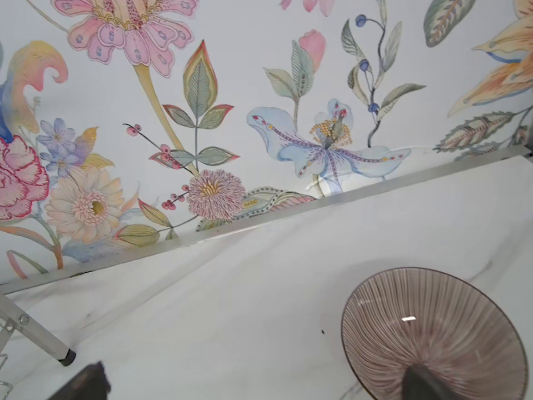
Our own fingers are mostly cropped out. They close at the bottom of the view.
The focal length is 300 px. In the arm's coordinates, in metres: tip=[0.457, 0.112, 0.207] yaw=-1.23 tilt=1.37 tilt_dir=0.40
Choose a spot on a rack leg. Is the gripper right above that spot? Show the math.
Rack leg: at (66, 357)
Where the gripper would land: below the picture
Error right in the picture ≈ -0.273 m
Error up in the picture ≈ 0.135 m
Picture right, in the arm's axes = (cos(yaw), sin(yaw)) = (cos(-1.23), sin(-1.23)) = (0.334, -0.942)
Picture up, in the arm's axes = (-sin(yaw), cos(yaw)) = (0.942, 0.334)
Move = error right · picture right + error up · picture up = -0.273 · (0.334, -0.942) + 0.135 · (0.942, 0.334) = (0.036, 0.302) m
New position = tip + move = (0.457, 0.112) + (0.036, 0.302) = (0.493, 0.414) m
Distance to move = √(0.036² + 0.302²) = 0.304 m
Lined up (within 0.02 m)? 0.304 ≥ 0.02, so no
